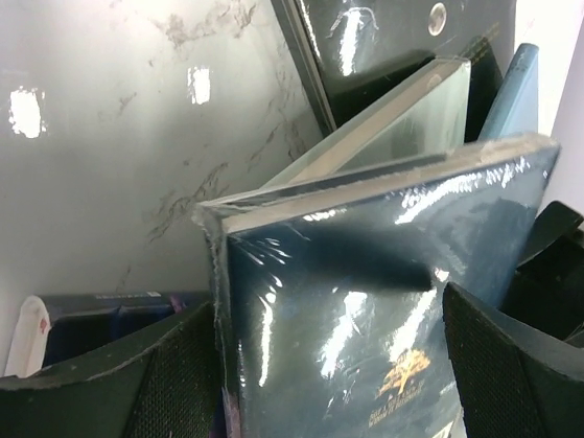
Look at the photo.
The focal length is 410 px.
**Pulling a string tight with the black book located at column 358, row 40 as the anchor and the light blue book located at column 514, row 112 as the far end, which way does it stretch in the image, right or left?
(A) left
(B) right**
B

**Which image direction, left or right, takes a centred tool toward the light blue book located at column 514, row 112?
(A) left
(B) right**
B

